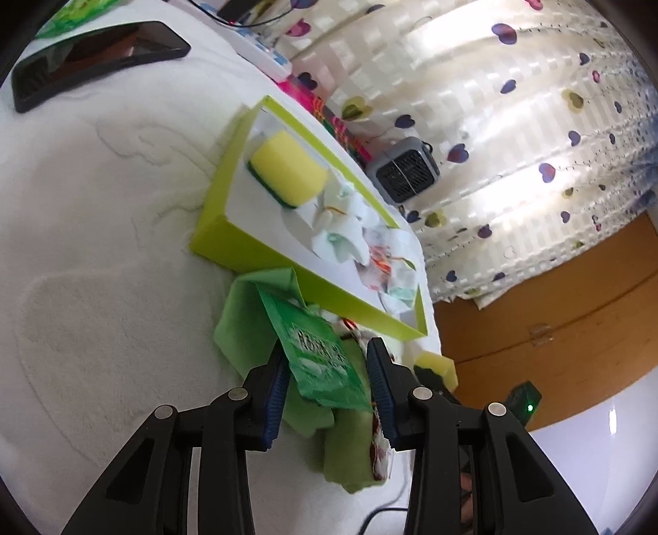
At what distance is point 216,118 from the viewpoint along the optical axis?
168 mm

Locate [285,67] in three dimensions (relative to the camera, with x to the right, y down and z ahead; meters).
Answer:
(-0.068, -0.323, 0.311)

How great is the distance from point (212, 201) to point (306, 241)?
0.095m

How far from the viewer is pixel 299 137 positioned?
0.716 ft

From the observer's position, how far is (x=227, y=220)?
0.342ft

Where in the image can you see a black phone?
(94,56)

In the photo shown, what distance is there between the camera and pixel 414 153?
42.1 centimetres

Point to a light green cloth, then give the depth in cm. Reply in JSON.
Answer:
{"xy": [250, 321], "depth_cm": 12.6}

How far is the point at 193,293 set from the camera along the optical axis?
0.381ft

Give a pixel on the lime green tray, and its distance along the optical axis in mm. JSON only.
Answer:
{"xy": [250, 251], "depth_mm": 123}

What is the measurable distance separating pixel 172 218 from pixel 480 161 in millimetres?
684

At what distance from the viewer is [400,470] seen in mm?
203

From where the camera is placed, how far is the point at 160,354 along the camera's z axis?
9.1 cm

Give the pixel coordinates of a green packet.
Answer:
(321, 353)

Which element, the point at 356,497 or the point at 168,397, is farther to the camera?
the point at 356,497

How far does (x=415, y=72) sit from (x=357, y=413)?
0.569 metres

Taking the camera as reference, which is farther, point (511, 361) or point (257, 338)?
point (511, 361)

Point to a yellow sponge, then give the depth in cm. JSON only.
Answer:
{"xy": [287, 170], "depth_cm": 17.4}

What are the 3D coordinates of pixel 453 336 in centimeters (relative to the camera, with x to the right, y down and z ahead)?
(56.4, 30.7, 101.7)

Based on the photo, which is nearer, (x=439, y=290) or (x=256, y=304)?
(x=256, y=304)

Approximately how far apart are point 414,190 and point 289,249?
1.266ft

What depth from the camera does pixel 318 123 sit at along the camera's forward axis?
0.359 metres
